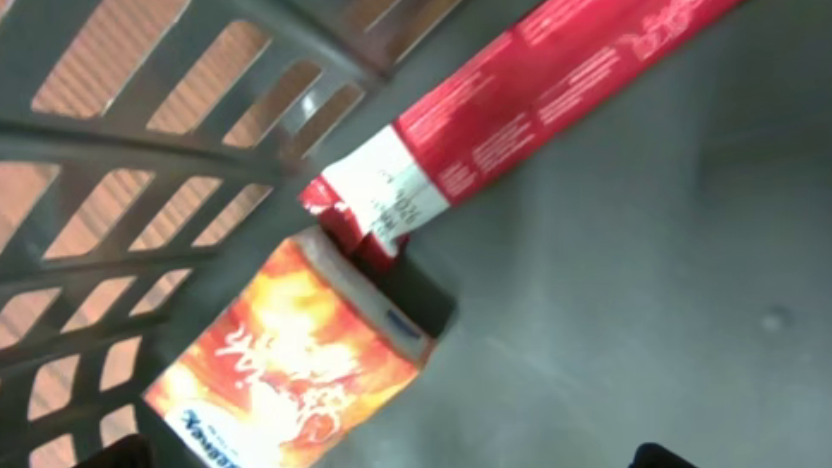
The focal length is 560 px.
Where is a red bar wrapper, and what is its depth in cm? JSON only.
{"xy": [623, 12], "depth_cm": 13.7}
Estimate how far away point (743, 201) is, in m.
0.14
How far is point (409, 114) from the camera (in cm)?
15.3
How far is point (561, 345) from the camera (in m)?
0.15
